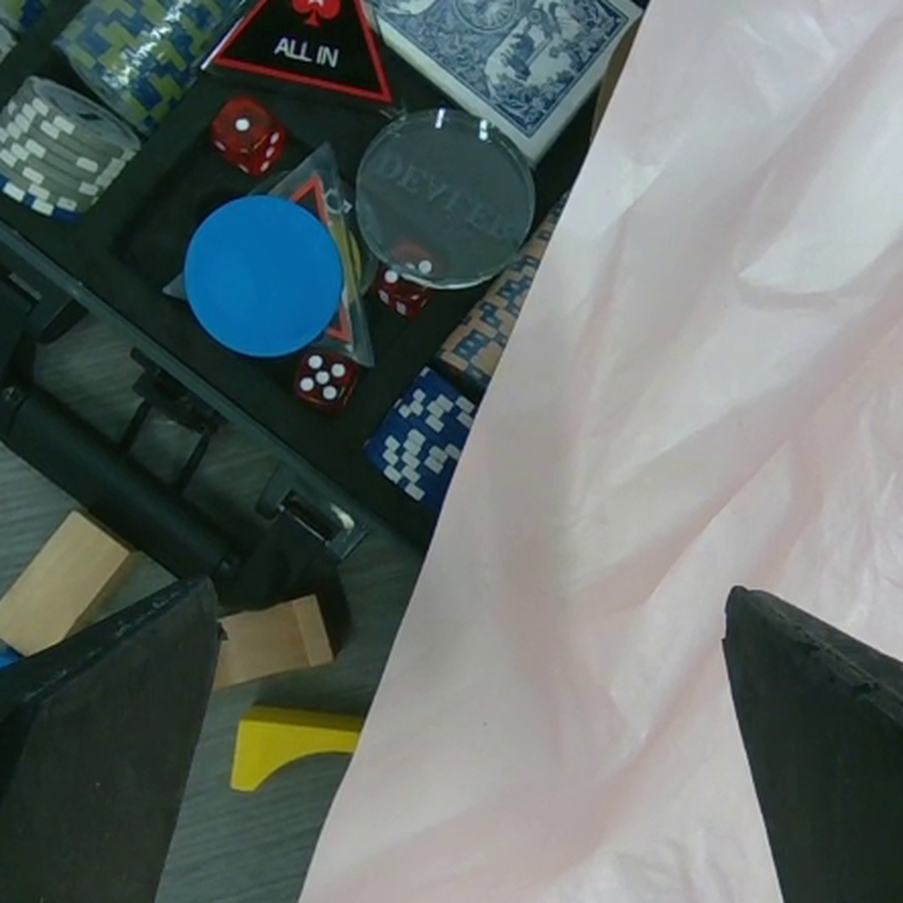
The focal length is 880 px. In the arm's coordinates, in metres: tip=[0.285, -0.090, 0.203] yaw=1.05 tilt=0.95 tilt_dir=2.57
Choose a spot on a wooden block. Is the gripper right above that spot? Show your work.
Wooden block: pixel (80, 568)
Spot straight below the gripper: (447, 587)
Error right in the picture ≈ -0.122 m
Error up in the picture ≈ 0.004 m
Picture right, in the arm's axes = (cos(yaw), sin(yaw)) = (cos(1.05), sin(1.05)) = (0.498, 0.867)
Picture up, in the arm's axes = (-sin(yaw), cos(yaw)) = (-0.867, 0.498)
Move = error right * picture right + error up * picture up = -0.122 * (0.498, 0.867) + 0.004 * (-0.867, 0.498) = (-0.064, -0.104) m
New position = tip + move = (0.285, -0.090) + (-0.064, -0.104) = (0.221, -0.194) m
Length of the move = sqrt((-0.064)^2 + (-0.104)^2) = 0.122 m
Lined up (within 0.02 m)? 0.122 >= 0.02, so no
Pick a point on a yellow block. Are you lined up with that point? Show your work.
Yellow block: pixel (283, 733)
Spot straight below the gripper: (447, 587)
Error right in the picture ≈ -0.052 m
Error up in the picture ≈ -0.053 m
Picture right, in the arm's axes = (cos(yaw), sin(yaw)) = (cos(1.05), sin(1.05)) = (0.498, 0.867)
Picture up, in the arm's axes = (-sin(yaw), cos(yaw)) = (-0.867, 0.498)
Move = error right * picture right + error up * picture up = -0.052 * (0.498, 0.867) + (-0.053) * (-0.867, 0.498) = (0.020, -0.071) m
New position = tip + move = (0.285, -0.090) + (0.020, -0.071) = (0.305, -0.161) m
Length of the move = sqrt(0.020^2 + (-0.071)^2) = 0.074 m
Lined up (within 0.02 m)? 0.074 >= 0.02, so no
